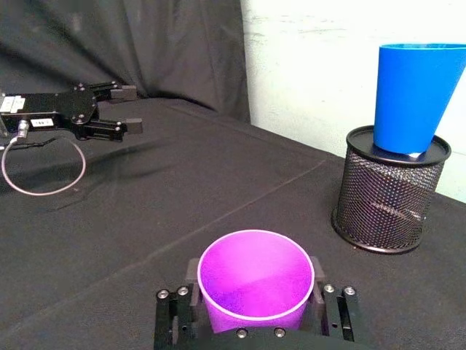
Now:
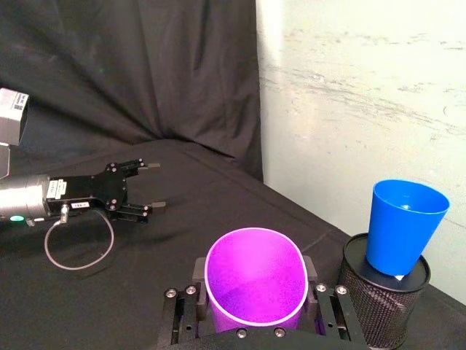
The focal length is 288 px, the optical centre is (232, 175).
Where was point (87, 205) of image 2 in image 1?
[51, 123]
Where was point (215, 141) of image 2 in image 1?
[201, 96]
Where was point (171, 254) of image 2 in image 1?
[153, 185]
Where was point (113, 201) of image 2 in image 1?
[81, 116]
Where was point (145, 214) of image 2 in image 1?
[117, 128]
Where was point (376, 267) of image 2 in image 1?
[387, 149]
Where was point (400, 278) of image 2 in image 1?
[415, 156]
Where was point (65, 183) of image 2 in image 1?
[23, 99]
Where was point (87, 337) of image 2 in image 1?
[53, 260]
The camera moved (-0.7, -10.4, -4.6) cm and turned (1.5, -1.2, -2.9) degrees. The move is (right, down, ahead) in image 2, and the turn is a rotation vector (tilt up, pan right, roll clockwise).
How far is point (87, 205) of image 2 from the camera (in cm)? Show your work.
In image 1: (51, 123)
Lens distortion: small
Without the rotation = (51, 123) rotated by (-1.5, 1.2, 2.9) degrees = (63, 123)
Shift in y = 123 - 205 = -82 px
Pixels from centre = 123 - 175 = -52 px
Depth = (focal length × move down - pixels from centre × move ahead) / shift = (288 × (-10.4) - (-52) × (-4.6)) / (-82) = (-2995.2 - 239.2) / (-82) = -3234.4 / (-82) = 39.4 cm
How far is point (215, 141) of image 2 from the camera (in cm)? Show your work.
In image 1: (201, 96)
Lens distortion: small
Without the rotation = (201, 96) rotated by (-1.5, 1.2, 2.9) degrees = (211, 103)
Shift in y = 103 - 141 = -38 px
Pixels from centre = 103 - 175 = -72 px
Depth = (focal length × move down - pixels from centre × move ahead) / shift = (288 × (-10.4) - (-72) × (-4.6)) / (-38) = (-2995.2 - 331.2) / (-38) = -3326.4 / (-38) = 87.5 cm
